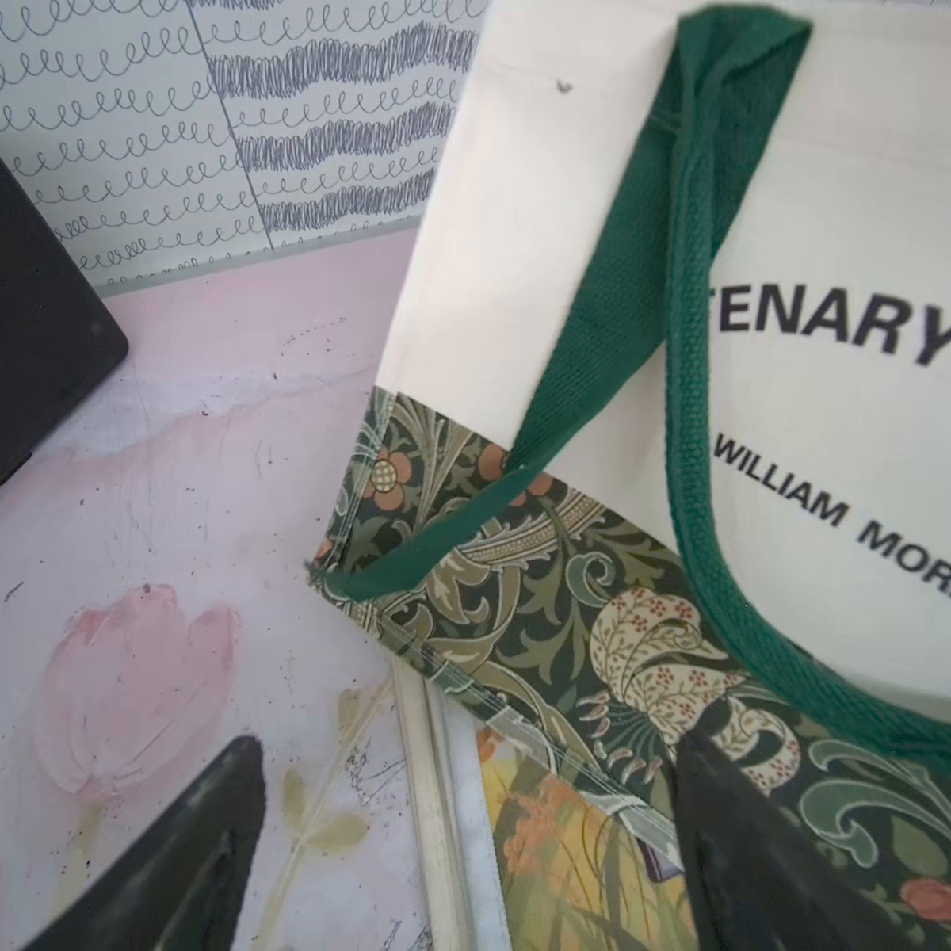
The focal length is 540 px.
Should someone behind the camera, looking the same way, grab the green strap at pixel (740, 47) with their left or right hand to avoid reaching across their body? right
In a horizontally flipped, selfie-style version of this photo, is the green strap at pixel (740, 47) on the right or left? left
